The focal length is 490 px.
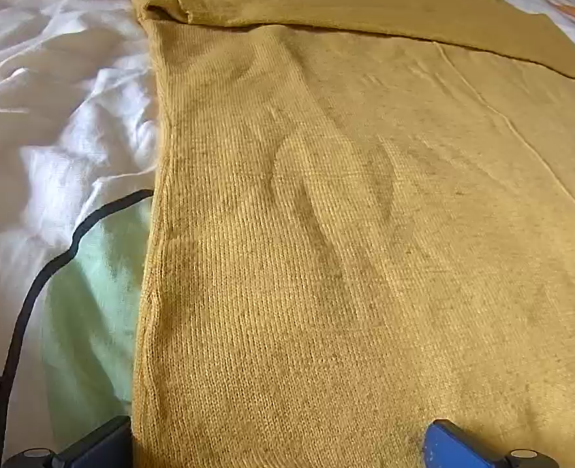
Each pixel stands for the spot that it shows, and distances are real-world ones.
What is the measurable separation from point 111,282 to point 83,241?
2.0 cm

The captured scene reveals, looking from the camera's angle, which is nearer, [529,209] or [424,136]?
[529,209]

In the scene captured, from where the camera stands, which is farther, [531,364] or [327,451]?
[531,364]

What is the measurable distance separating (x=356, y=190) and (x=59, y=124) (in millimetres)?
130

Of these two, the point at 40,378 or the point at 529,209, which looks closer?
the point at 40,378

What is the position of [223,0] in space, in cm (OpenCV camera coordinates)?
(-4.3, -16.3, 30.7)

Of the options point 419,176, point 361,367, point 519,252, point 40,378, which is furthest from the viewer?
point 419,176

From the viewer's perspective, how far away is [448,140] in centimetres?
23.3

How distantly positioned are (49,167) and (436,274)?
0.15 meters

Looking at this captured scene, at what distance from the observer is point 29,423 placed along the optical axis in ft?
0.37

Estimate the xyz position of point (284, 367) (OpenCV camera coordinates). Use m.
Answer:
(-0.001, 0.038, 0.138)

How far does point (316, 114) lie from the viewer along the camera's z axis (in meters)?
0.23

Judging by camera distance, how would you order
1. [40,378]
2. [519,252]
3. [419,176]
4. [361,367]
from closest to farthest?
[40,378]
[361,367]
[519,252]
[419,176]

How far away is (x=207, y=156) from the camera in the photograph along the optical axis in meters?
0.19

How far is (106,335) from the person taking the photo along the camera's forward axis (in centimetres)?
13.4

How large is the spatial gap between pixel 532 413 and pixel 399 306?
5.9cm

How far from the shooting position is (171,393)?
12.5cm

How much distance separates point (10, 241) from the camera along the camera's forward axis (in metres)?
0.15

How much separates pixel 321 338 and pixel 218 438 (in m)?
0.04

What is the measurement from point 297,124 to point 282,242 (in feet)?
0.24

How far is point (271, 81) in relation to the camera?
243mm

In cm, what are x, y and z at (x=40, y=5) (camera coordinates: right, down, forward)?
(-16.7, -16.6, 28.1)

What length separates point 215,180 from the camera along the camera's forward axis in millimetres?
183
